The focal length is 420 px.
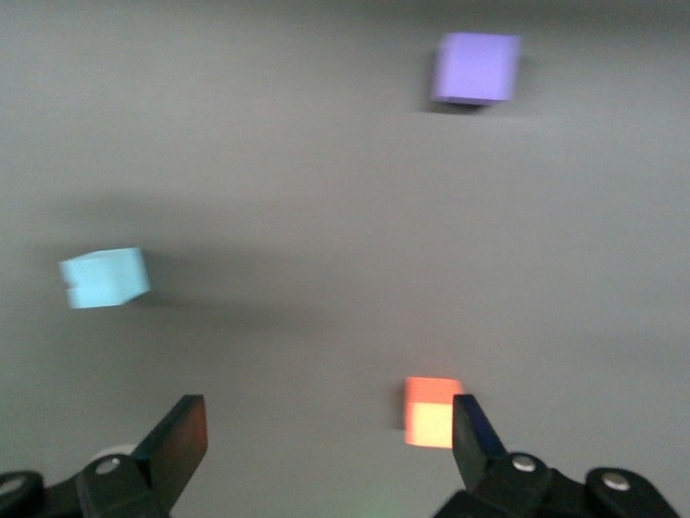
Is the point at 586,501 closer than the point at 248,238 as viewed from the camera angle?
Yes

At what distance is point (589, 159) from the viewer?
0.48m

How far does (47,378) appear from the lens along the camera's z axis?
0.63 metres

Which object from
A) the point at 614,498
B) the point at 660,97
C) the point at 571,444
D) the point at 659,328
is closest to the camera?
the point at 614,498

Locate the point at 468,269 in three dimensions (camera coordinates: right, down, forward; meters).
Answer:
(0.156, 0.014, 0.529)

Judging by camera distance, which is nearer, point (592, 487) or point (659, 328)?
point (592, 487)

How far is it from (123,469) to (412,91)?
0.47 metres

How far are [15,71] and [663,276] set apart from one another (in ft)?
2.74

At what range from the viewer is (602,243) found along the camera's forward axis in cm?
50.6

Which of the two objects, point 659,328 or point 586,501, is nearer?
point 586,501

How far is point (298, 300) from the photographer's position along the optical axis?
561 mm

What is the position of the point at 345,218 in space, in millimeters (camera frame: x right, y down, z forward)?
(0, -50, 527)

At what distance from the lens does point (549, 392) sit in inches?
22.13

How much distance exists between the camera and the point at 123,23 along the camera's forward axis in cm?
49.3

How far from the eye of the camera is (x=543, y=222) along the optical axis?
0.51 metres

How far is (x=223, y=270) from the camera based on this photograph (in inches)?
22.07

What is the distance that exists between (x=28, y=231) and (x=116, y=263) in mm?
156

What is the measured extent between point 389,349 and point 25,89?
56.7cm

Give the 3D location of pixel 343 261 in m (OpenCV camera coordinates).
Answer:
(-0.001, 0.003, 0.541)

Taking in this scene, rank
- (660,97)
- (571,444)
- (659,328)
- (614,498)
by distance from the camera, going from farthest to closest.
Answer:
(571,444), (659,328), (660,97), (614,498)

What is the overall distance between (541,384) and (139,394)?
1.886 feet

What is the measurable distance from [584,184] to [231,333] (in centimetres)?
48.8

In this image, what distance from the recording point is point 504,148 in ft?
1.60
